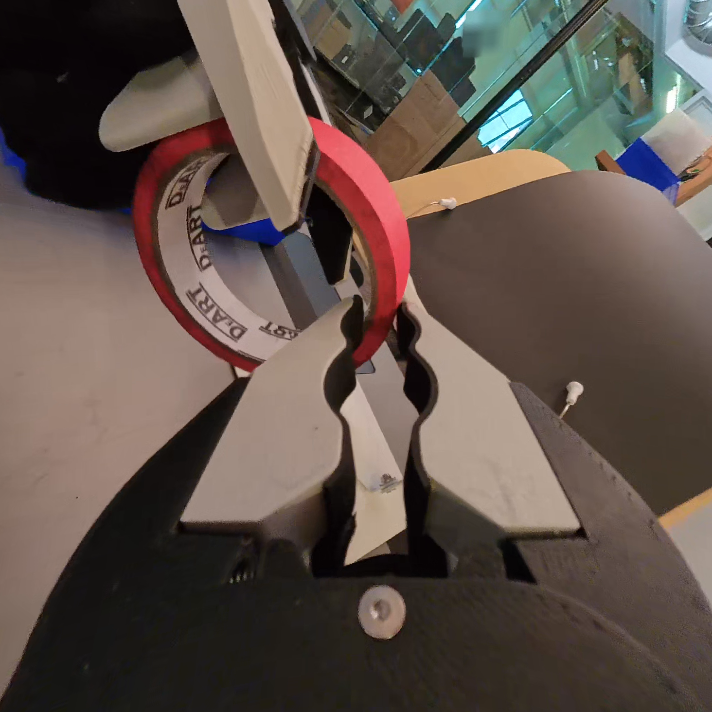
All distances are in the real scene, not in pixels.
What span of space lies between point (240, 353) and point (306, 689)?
135 millimetres

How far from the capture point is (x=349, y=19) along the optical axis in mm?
4260

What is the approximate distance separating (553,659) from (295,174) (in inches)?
3.88

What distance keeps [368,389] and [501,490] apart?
441mm

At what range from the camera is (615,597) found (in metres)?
0.054

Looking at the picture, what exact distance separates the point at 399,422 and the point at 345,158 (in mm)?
436

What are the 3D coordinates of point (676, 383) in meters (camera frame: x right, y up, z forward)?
(0.247, -0.021, 0.286)

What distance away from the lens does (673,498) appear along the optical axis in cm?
25.1

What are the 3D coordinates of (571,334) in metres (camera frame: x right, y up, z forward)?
(0.172, 0.017, 0.299)

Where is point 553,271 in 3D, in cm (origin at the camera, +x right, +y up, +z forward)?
(17.2, 7.4, 32.5)

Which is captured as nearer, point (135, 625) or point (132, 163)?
point (135, 625)

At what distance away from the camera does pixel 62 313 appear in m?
0.296

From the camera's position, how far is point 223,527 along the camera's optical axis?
0.066 m

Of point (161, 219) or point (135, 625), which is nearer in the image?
point (135, 625)

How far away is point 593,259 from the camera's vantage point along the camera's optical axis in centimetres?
33.3

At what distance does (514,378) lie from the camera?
282mm

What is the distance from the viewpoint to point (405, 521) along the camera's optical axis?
413mm

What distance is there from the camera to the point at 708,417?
0.275 metres

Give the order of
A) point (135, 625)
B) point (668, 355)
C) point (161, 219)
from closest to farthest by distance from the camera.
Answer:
point (135, 625), point (161, 219), point (668, 355)

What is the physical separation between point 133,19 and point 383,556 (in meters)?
0.391

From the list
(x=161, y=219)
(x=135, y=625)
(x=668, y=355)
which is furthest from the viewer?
(x=668, y=355)

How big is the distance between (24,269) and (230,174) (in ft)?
0.770
